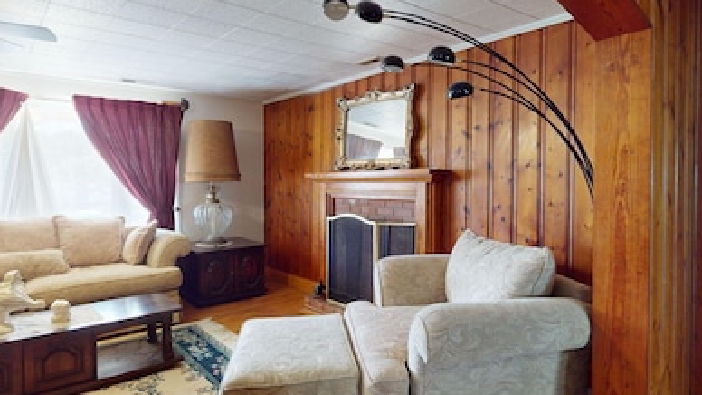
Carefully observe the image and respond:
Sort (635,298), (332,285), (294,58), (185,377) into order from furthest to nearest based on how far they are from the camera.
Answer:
(332,285), (294,58), (185,377), (635,298)

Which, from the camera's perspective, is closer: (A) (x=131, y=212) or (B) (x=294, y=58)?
(B) (x=294, y=58)

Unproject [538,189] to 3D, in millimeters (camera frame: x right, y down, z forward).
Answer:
(1151, -51, 2513)

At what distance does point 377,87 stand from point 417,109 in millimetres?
527

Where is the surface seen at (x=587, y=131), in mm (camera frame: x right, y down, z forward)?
(1328, -370, 2286)

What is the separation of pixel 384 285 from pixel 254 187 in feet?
10.3

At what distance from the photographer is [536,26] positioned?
250cm

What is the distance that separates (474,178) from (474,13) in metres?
1.07

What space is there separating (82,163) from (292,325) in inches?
129

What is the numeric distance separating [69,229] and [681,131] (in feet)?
14.2

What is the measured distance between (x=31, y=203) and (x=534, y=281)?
4.26 meters

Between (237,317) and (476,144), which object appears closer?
(476,144)

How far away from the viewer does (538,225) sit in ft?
8.27

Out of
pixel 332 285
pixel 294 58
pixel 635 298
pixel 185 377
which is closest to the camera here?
pixel 635 298

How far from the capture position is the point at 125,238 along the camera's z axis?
3.90 meters

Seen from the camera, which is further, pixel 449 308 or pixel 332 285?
pixel 332 285

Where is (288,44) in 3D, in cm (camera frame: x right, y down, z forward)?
(-43, -108, 296)

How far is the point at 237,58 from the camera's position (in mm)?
3321

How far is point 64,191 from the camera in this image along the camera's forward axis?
4091mm

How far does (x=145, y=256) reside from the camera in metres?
3.81

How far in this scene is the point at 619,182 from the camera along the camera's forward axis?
1513 mm

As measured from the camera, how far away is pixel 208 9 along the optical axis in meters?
2.37

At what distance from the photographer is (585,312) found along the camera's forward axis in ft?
5.46
